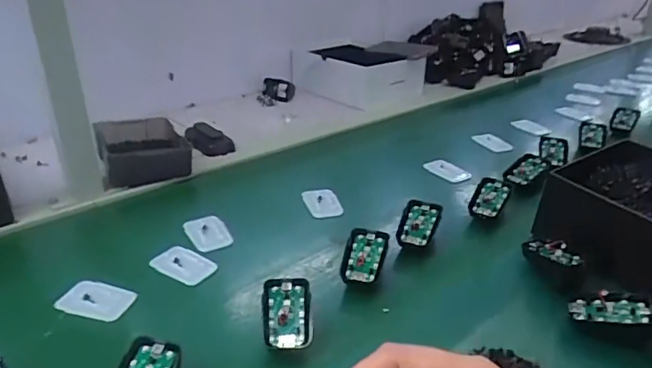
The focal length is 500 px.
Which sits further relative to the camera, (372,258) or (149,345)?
(372,258)

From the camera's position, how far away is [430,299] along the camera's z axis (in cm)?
53.5

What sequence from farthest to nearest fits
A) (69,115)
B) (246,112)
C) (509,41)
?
(509,41)
(246,112)
(69,115)

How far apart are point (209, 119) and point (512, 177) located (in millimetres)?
523

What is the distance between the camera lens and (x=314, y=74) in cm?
107.4

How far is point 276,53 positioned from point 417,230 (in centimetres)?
62.9

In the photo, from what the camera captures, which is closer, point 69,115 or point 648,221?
point 648,221

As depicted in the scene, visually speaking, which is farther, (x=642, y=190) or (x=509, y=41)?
(x=509, y=41)

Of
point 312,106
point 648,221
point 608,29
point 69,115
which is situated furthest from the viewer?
point 608,29

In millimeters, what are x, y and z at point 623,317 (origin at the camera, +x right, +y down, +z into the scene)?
(270, 121, 456)

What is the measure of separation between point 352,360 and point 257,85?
0.776 m

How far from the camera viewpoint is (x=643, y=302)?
1.528 feet

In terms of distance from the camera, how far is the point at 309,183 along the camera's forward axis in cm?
73.0

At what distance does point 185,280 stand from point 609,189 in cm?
48.1

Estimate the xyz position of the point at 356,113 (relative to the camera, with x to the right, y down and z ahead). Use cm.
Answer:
(6.4, -14.8, 104.6)

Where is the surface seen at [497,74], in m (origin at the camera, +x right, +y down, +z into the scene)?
(0.453, -0.288, 1.321)

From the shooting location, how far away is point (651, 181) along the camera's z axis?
1.892 feet

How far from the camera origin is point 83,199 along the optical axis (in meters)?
0.648

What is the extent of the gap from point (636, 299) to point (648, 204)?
0.127m

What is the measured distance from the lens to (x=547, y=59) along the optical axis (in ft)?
4.654

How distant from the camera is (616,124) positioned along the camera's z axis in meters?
0.960

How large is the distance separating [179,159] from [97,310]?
27.3cm

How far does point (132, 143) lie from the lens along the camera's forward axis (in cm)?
80.8
